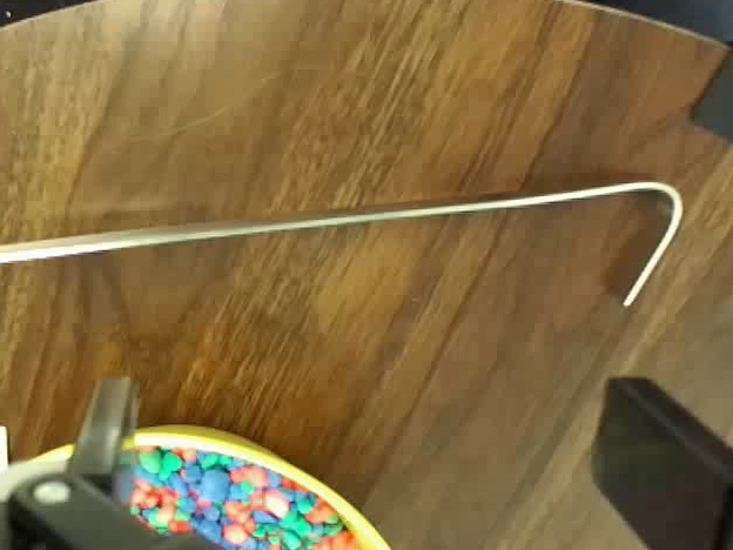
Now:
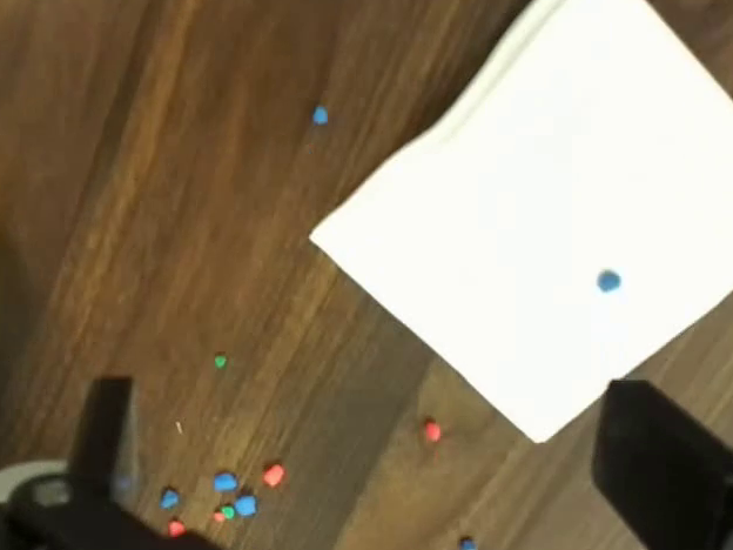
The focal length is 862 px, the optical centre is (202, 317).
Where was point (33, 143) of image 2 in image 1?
[469, 474]
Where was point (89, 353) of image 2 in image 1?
out of view
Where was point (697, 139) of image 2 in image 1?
out of view
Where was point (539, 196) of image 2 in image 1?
out of view
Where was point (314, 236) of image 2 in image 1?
out of view
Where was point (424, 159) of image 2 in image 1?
out of view
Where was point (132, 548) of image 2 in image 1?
on the gripper
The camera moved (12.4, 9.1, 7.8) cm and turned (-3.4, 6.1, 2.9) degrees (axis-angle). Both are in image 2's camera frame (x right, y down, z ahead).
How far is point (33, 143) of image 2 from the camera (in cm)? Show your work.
Match in image 1: (469, 474)
Lens distortion: small
Corrected for the turn = (469, 474) rotated by (3.4, -6.1, -2.9) degrees = (375, 407)
Disparity in x = 375 - 33 = 342 px
Pixels from centre = 375 - 202 = 173 px
Depth = (focal length * move right - pixels from centre * move ahead) / disparity = (862 * 12.4 - 173 * 7.8) / 342 = (10688.8 - 1349.4) / 342 = 9339.4 / 342 = 27.3 cm
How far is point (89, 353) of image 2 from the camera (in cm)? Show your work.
Match in image 1: out of view, so can't triangulate
Estimated depth: about 30.2 cm
